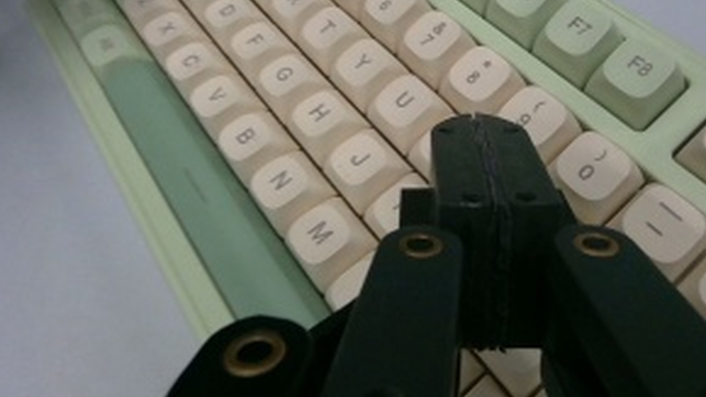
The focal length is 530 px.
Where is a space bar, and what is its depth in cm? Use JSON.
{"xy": [254, 271], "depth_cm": 12.7}
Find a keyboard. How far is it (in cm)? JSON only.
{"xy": [305, 13], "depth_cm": 16.8}
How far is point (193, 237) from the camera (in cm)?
13.5
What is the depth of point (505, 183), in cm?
8.0
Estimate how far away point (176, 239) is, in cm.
13.9
